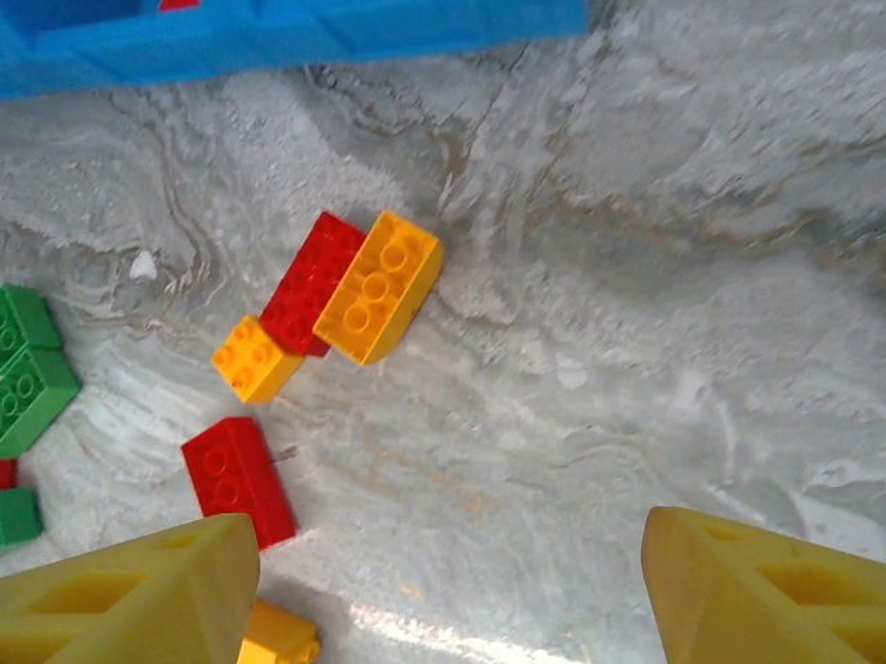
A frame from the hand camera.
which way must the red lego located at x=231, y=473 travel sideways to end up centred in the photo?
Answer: right
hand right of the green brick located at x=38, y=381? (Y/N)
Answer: Y
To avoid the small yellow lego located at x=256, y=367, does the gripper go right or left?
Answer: right
